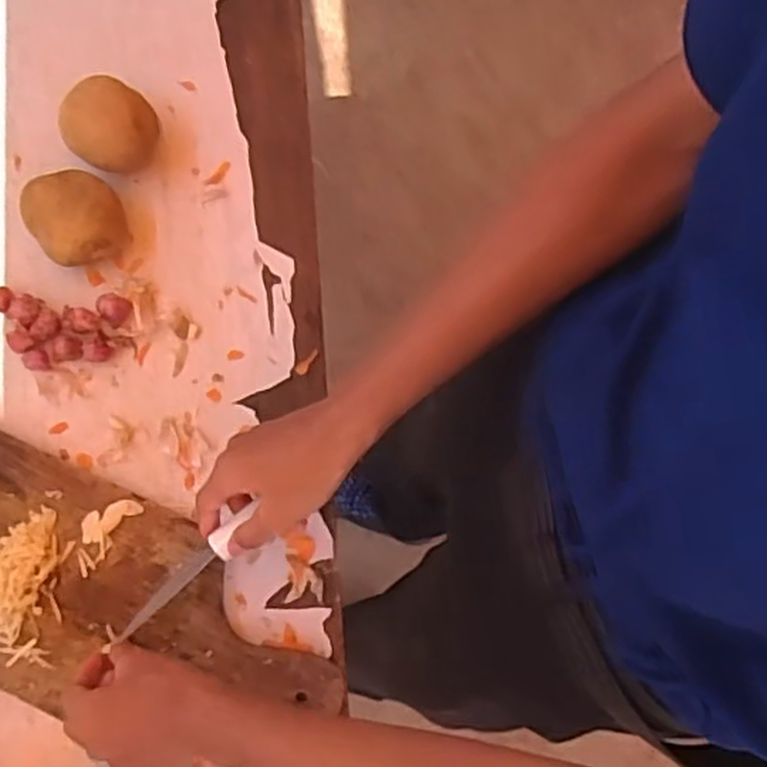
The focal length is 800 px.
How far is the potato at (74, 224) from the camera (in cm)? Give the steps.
Opposite edges: (20, 216), (126, 216)
True size ≈ 8.3 cm
Apparent size = 126 - 20 = 106 px
Depth = focal length × true size / apparent size = 800 × 8.3 / 106 = 62.6 cm
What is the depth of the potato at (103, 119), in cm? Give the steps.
Opposite edges: (58, 124), (160, 124)
True size ≈ 8.3 cm
Apparent size = 160 - 58 = 102 px
Depth = focal length × true size / apparent size = 800 × 8.3 / 102 = 65.1 cm
